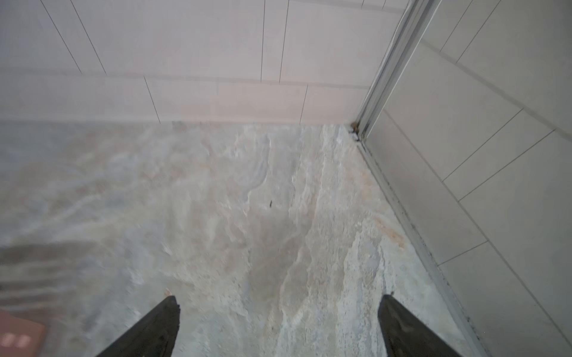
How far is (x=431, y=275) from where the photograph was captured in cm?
26.8

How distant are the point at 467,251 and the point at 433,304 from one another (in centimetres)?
9.9

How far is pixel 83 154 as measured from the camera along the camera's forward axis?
32.8 cm

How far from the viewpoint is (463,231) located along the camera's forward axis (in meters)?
0.287

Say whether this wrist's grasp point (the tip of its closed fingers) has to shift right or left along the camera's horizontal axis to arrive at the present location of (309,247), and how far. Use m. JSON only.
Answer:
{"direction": "right", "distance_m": 0.042}

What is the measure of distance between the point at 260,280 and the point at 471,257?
0.292m

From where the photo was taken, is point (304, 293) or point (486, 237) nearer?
point (304, 293)

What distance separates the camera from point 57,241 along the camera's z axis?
9.58 inches

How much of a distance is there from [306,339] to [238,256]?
114 mm

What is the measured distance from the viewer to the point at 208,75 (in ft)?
1.168

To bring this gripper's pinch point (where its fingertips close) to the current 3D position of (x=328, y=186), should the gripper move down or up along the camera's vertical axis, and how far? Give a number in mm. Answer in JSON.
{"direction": "up", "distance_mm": 49}

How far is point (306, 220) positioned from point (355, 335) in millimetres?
137

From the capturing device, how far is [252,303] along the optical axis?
0.226 metres

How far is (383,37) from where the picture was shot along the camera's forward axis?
353 mm

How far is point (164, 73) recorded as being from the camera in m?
0.344

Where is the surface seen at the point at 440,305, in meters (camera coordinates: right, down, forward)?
(0.198, 0.137, 0.245)

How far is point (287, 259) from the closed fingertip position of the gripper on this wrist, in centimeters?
16.9

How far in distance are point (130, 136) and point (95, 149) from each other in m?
0.054

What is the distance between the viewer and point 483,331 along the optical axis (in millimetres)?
266

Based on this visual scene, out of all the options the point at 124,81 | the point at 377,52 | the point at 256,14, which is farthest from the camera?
the point at 377,52

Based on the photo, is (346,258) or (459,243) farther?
(459,243)

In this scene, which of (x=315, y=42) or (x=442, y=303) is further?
(x=315, y=42)

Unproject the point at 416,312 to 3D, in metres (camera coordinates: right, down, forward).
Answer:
(0.163, 0.141, 0.237)

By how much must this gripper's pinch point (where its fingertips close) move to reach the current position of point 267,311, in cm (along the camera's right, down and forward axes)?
(-1.2, 8.0, 12.9)

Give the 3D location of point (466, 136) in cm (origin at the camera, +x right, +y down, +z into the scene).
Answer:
(26.0, -6.5, 27.8)

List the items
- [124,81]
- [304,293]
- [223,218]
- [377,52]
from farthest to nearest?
[377,52], [124,81], [223,218], [304,293]

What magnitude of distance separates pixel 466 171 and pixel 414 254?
0.429 ft
